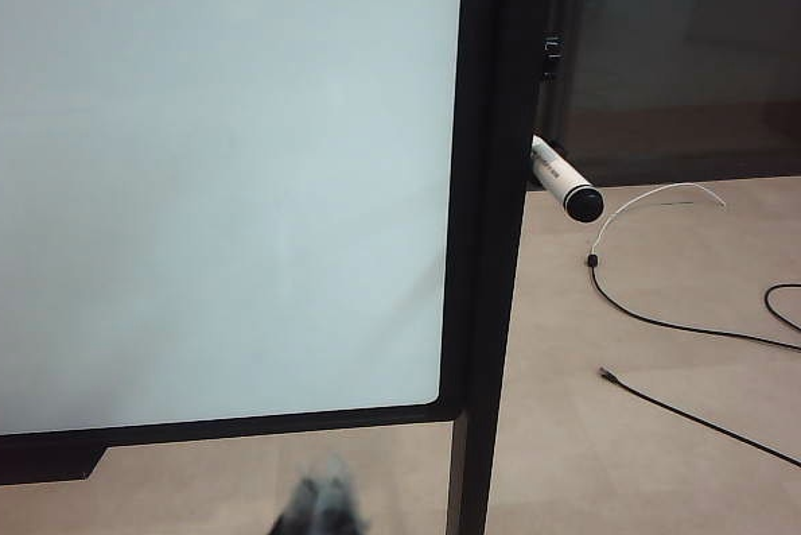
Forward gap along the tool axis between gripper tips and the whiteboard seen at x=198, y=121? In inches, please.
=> 8.4
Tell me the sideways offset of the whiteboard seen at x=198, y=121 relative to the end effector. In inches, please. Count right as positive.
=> -3.1
